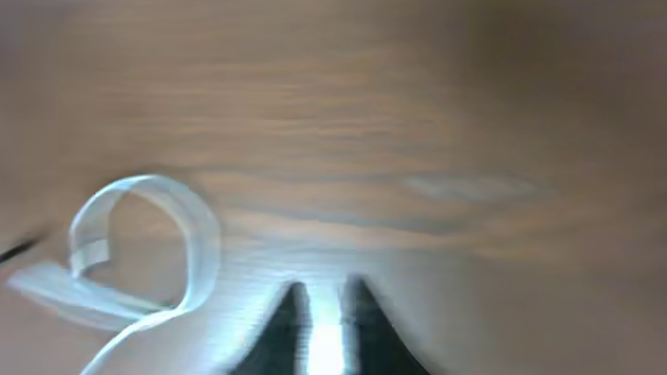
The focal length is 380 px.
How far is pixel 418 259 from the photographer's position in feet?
0.816

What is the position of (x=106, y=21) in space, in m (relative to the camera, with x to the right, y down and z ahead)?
(-0.173, -0.127, 0.275)

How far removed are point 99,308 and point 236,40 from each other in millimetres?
229

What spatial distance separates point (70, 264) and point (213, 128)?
0.161 metres

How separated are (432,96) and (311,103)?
0.260ft

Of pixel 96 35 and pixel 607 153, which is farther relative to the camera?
pixel 96 35

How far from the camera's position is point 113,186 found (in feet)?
0.916

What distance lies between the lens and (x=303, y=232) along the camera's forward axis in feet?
0.850

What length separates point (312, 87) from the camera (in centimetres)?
25.4

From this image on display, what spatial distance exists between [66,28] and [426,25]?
0.890 ft

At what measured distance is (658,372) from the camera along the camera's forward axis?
0.231m

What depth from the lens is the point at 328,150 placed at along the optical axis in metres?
0.254

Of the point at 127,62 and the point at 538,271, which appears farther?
the point at 127,62

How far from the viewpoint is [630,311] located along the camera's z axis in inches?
9.14

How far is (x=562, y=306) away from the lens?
0.237 metres

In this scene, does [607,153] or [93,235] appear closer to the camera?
[607,153]

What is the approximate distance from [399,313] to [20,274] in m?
0.302

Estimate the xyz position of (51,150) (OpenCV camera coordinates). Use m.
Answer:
(-0.223, -0.029, 0.286)

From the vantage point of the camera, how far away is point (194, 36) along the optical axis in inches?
10.43

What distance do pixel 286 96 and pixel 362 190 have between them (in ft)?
0.271

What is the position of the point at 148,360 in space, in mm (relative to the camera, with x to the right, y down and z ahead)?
(-140, 131, 280)
